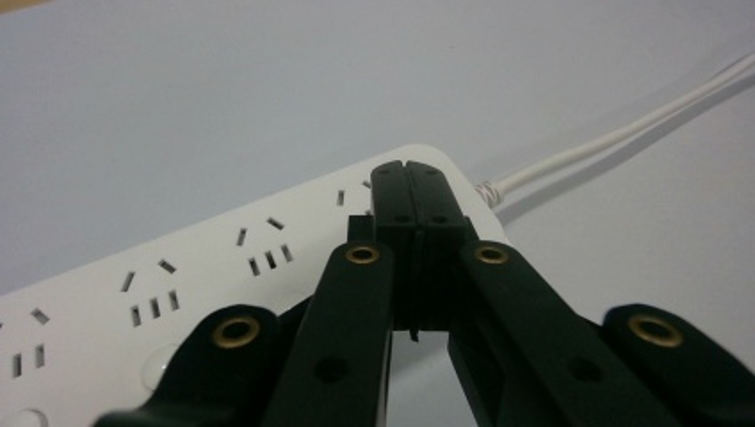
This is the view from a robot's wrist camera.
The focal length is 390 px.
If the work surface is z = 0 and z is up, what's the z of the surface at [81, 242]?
0.0 cm
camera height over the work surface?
16.5 cm
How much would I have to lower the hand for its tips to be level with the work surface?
7.1 cm
